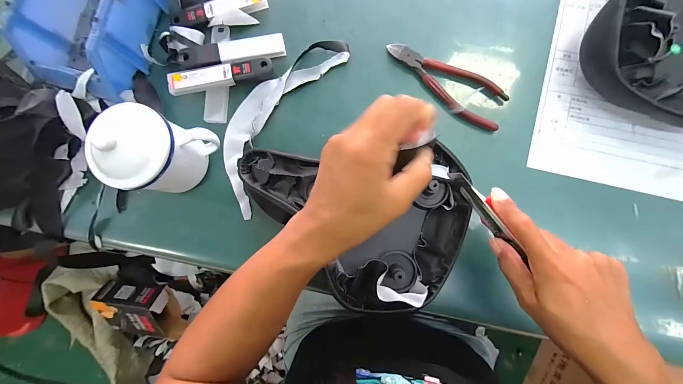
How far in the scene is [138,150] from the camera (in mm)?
270

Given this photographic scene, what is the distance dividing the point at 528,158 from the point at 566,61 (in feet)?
0.42

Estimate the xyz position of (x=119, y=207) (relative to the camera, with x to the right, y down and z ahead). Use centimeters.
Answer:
(-28.3, 2.0, 36.5)

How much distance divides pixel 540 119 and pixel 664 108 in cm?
10.5

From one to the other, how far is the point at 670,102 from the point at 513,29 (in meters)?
0.18

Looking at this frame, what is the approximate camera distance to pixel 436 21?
36.3 centimetres

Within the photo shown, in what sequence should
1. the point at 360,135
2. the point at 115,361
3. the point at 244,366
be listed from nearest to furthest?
the point at 360,135, the point at 244,366, the point at 115,361

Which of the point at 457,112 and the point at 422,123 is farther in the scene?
the point at 457,112

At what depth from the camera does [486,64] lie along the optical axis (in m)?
0.35

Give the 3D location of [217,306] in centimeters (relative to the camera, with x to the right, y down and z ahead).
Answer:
(-10.6, 9.8, 24.5)

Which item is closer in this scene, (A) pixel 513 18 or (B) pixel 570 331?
(B) pixel 570 331

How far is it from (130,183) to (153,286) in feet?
1.64

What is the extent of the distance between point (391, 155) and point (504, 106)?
0.24m

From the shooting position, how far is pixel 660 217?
1.056ft

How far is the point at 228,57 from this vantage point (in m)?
0.35

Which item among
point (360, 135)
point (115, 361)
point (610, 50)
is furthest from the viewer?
point (115, 361)

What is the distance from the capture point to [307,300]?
495mm

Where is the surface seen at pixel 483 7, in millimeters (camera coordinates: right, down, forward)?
(177, -230, 358)

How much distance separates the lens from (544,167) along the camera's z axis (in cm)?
33.4

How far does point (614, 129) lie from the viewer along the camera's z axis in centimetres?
33.2

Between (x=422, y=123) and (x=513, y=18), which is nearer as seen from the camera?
(x=422, y=123)

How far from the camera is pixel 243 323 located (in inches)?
9.60

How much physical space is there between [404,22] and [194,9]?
0.27 m
